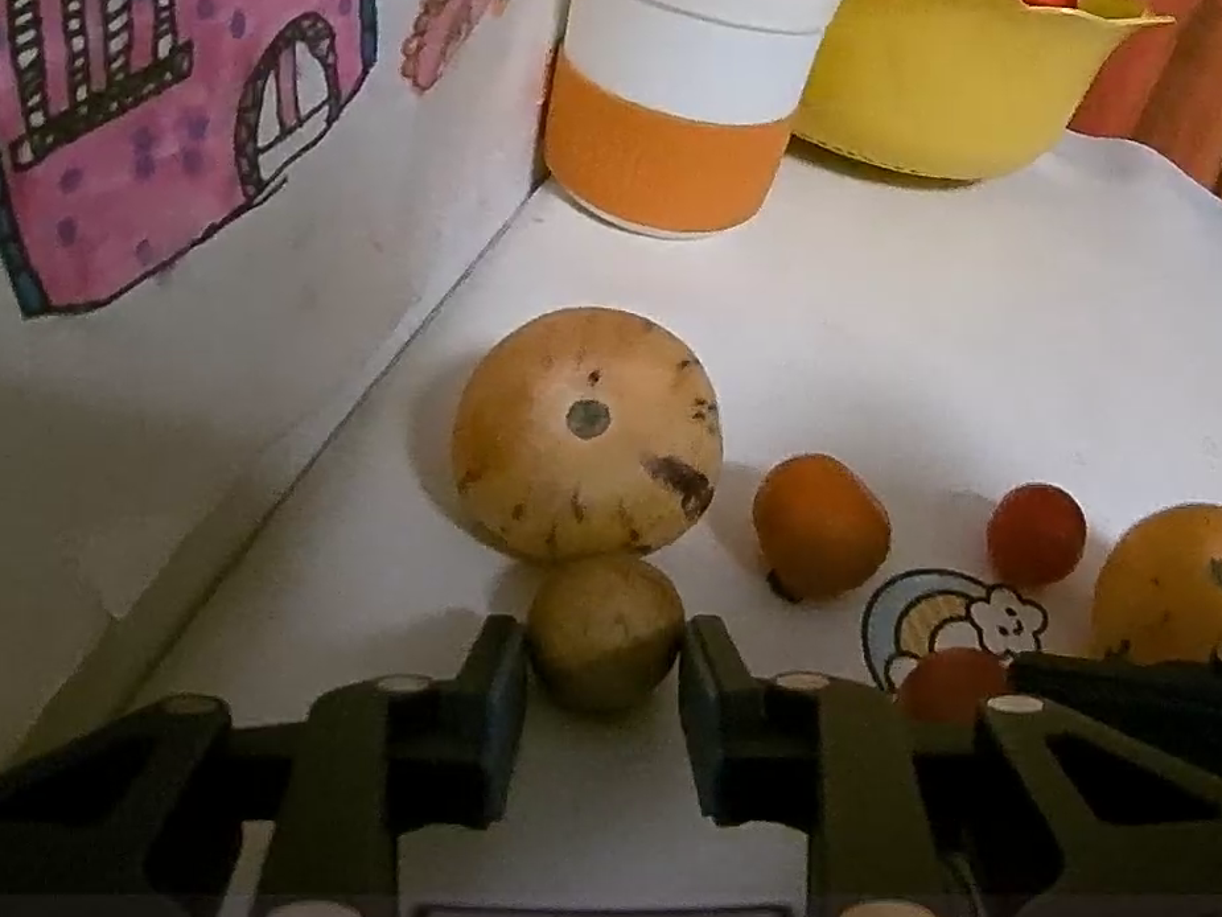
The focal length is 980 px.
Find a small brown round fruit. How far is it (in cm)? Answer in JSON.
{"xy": [603, 624], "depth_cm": 15.5}
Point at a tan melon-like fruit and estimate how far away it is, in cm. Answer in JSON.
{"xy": [588, 434], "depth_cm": 16.9}
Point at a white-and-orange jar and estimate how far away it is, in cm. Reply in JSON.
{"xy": [706, 4], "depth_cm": 24.8}
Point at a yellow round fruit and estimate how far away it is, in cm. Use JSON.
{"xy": [1189, 576], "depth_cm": 17.1}
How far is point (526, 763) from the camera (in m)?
0.16
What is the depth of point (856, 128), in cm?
34.6
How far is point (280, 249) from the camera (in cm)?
13.8
